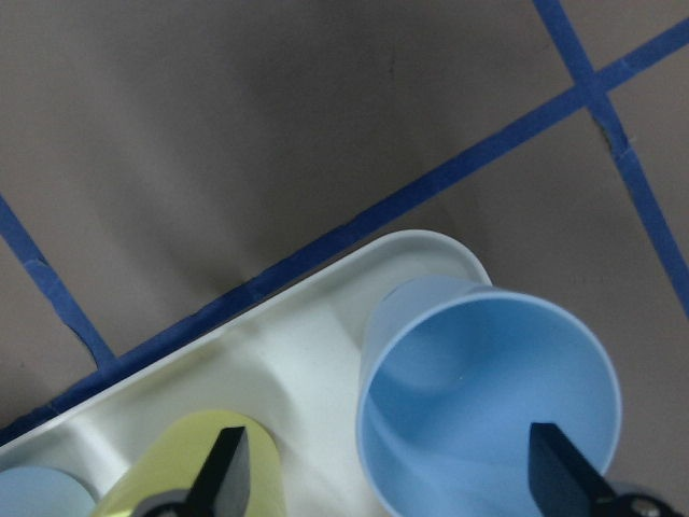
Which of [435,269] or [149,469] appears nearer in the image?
[149,469]

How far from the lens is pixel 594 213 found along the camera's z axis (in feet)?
0.732

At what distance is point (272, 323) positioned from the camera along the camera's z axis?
21.8 centimetres

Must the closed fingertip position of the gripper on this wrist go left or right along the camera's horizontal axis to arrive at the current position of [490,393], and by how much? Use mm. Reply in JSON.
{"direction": "right", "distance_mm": 47}

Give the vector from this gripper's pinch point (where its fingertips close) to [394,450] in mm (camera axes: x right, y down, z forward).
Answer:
(5, 11, 20)

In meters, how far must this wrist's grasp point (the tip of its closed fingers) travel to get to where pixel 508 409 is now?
0.060

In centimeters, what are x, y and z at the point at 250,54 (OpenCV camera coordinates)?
(-4.0, -8.4, 20.4)

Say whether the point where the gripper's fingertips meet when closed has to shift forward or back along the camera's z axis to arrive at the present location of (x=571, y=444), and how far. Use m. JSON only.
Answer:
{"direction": "back", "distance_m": 0.029}

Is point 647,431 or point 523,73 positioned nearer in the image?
point 523,73

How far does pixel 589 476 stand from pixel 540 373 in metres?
0.068

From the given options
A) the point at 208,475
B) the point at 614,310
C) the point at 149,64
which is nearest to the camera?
the point at 208,475

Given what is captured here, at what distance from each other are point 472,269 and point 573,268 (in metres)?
0.051

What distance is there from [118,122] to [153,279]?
6.6 cm

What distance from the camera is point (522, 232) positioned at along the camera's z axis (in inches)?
8.75

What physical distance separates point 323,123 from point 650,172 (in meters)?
0.147

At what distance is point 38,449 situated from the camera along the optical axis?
0.713 feet

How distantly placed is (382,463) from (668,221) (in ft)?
0.561

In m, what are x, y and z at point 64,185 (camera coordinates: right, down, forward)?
(-0.117, -0.031, 0.206)

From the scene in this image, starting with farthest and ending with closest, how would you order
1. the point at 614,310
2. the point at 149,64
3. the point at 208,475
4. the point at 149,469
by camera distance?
the point at 614,310
the point at 149,64
the point at 149,469
the point at 208,475

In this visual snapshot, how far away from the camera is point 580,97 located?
0.705ft

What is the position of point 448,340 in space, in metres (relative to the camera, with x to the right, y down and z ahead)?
(0.045, 0.036, 0.221)

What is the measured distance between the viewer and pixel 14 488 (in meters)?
0.200

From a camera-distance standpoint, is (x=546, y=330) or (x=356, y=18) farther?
(x=356, y=18)

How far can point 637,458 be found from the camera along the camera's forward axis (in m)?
0.244

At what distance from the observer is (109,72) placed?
20.1 centimetres

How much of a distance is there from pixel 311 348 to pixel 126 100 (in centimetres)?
12.9

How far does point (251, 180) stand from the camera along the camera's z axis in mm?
211
